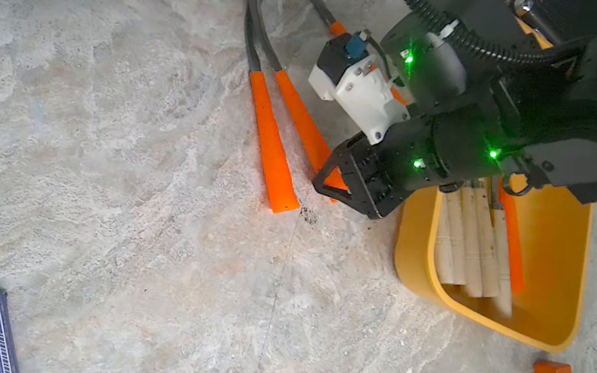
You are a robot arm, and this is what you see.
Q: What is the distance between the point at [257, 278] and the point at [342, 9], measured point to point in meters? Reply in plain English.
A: The vector from the point at [257, 278] to the point at [342, 9] has a length of 0.325 metres.
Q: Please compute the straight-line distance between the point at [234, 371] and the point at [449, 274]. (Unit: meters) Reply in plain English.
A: The 3D distance between the point at [234, 371] and the point at [449, 274] comes to 0.277 metres.
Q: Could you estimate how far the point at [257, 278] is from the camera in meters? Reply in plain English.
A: Relative to the camera, the point at [257, 278] sits at a depth of 0.448 metres.
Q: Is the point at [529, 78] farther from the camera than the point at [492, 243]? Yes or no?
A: no
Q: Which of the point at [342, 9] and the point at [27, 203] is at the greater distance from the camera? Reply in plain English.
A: Between the point at [342, 9] and the point at [27, 203], the object deeper in the scene is the point at [342, 9].
